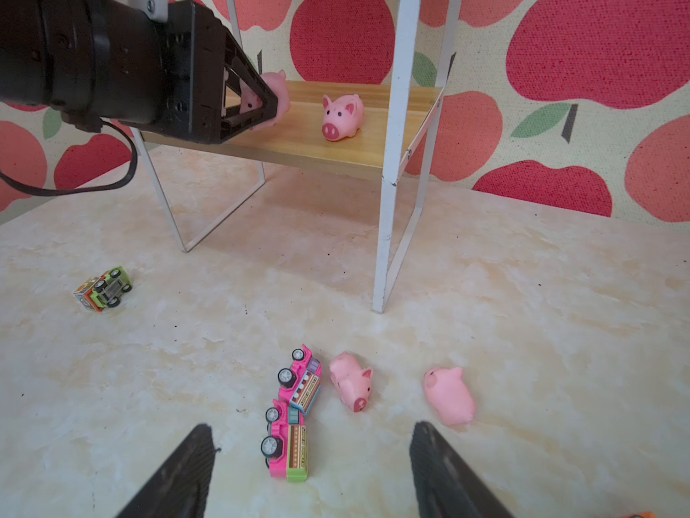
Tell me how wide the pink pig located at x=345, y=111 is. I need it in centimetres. 3.5 cm.
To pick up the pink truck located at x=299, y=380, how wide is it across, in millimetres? 34 mm.
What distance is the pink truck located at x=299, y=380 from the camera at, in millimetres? 266 mm.
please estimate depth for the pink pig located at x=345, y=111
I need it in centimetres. 26.2 cm.
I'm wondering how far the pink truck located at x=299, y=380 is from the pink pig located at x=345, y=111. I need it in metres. 0.217 m.
